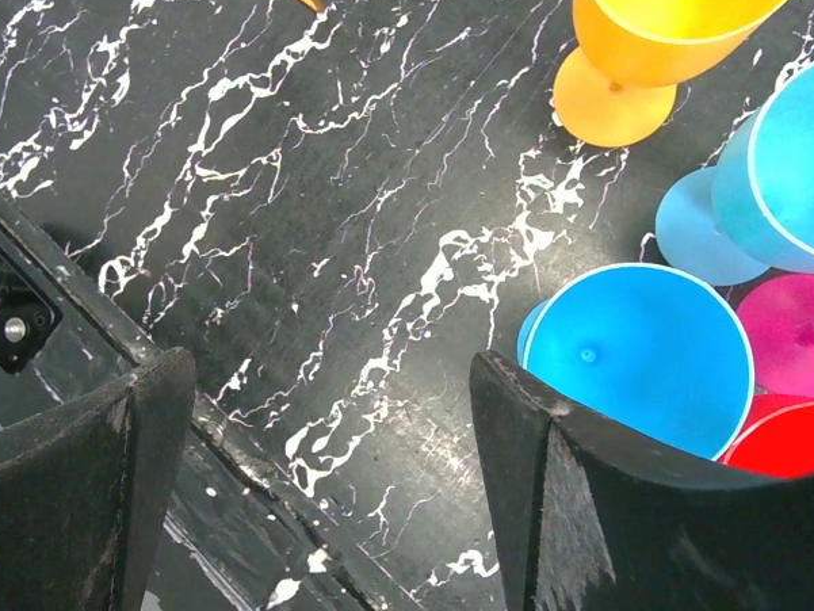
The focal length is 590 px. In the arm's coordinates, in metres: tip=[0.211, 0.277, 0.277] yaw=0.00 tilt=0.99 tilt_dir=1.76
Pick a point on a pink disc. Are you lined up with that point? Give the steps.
Pink disc: pixel (783, 309)
Spot straight below the gripper: (450, 349)
Gap right in the image ≈ 0.201 m
Gap up in the image ≈ 0.021 m
Image right, in the arm's axes = (cos(yaw), sin(yaw)) = (cos(0.00), sin(0.00)) = (1.000, 0.000)
Image up, in the arm's axes = (-sin(yaw), cos(yaw)) = (0.000, 1.000)
Move = gap right × image right + gap up × image up = 0.201 × (1.000, 0.000) + 0.021 × (0.000, 1.000) = (0.201, 0.021) m
New position = tip + move = (0.211, 0.277) + (0.201, 0.021) = (0.412, 0.298) m
Length of the move = √(0.201² + 0.021²) = 0.202 m
Lined up (within 0.02 m)? 0.202 ≥ 0.02, so no
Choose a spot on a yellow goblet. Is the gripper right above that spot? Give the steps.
Yellow goblet: pixel (668, 14)
Spot straight below the gripper: (450, 349)
Gap right in the image ≈ 0.125 m
Gap up in the image ≈ 0.167 m
Image right, in the arm's axes = (cos(yaw), sin(yaw)) = (cos(0.00), sin(0.00)) = (1.000, 0.000)
Image up, in the arm's axes = (-sin(yaw), cos(yaw)) = (0.000, 1.000)
Move = gap right × image right + gap up × image up = 0.125 × (1.000, 0.000) + 0.167 × (0.000, 1.000) = (0.125, 0.167) m
New position = tip + move = (0.211, 0.277) + (0.125, 0.167) = (0.336, 0.444) m
Length of the move = √(0.125² + 0.167²) = 0.209 m
Lined up (within 0.02 m)? 0.209 ≥ 0.02, so no
